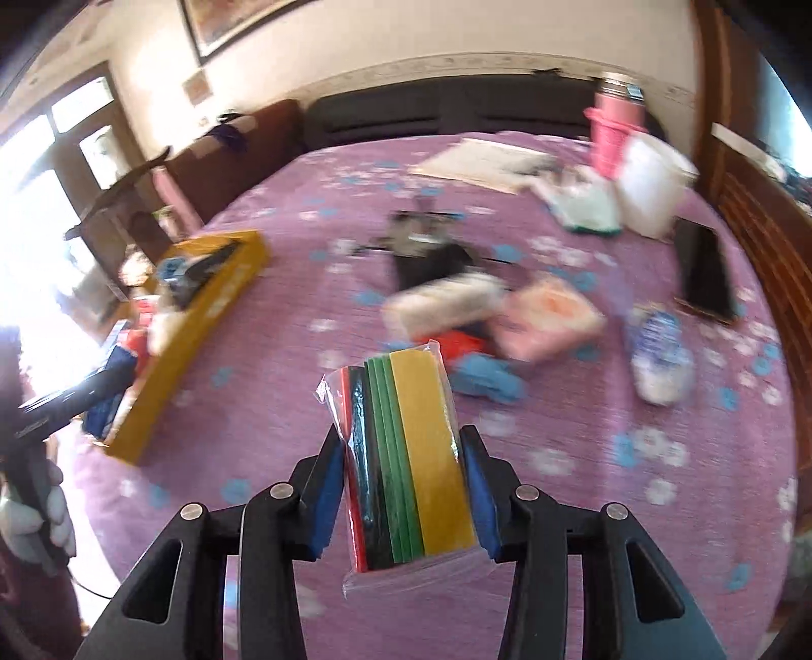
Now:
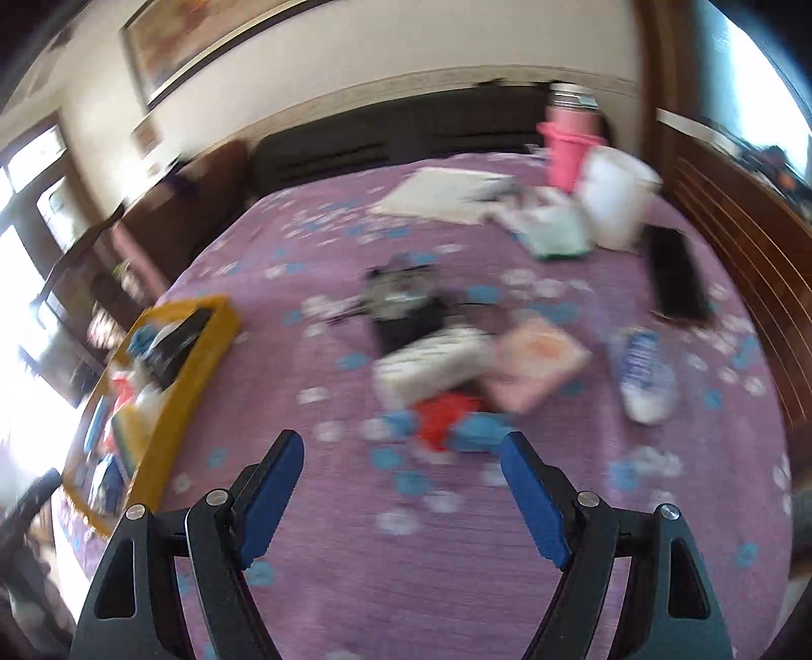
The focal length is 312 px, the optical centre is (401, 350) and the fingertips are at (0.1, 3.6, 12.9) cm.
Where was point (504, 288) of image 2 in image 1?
[529, 251]
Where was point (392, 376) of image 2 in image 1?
[399, 306]
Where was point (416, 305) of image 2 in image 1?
[435, 246]
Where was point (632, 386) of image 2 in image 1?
[645, 361]
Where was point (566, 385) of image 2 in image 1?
[576, 347]
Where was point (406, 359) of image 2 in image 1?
[416, 293]
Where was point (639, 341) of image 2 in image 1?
[657, 318]
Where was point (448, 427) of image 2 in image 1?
[448, 363]
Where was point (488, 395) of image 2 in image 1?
[494, 339]
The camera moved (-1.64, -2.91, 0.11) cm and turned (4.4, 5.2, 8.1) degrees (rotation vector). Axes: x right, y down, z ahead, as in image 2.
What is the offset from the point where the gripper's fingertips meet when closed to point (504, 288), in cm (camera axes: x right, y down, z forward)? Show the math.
In image 1: (529, 251)
Lens distortion: too large to triangulate
Depth by eye ≈ 29.4 cm
Right of the camera ≈ 10.3 cm
Down from the camera ≈ -6.2 cm
From the fingertips = (right, down, depth) - fingertips = (10.3, -6.2, 29.4) - (0.1, 3.6, 12.9) = (10.2, -9.8, 16.5) cm
Would closing now pinch that exact spot? no
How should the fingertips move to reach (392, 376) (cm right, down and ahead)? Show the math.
In image 1: (399, 306)
Lens distortion: small
Corrected for the turn = (399, 306) rotated by (-4.4, -5.2, -8.1) degrees = (366, 333)
Disparity in y = 333 - 376 = -43 px
Pixels from centre = 333 - 350 = -17 px
Depth = (focal length * move down - pixels from centre * move ahead) / disparity = (312 * (-2.91) - (-17) * 0.11) / (-43) = (-907.92 - (-1.87)) / (-43) = -906.05 / (-43) = 21.1 cm
Right of the camera = (x - centre x) * depth / focal length = (392 - 401) * 21.1 / 312 = -0.6 cm
Down from the camera = (y - centre y) * depth / focal length = (376 - 350) * 21.1 / 312 = 1.8 cm
From the fingertips = (right, down, depth) - fingertips = (-0.6, 1.8, 21.1) - (0.1, 3.6, 12.9) = (-0.7, -1.8, 8.2) cm
Would closing now pinch that exact spot? no
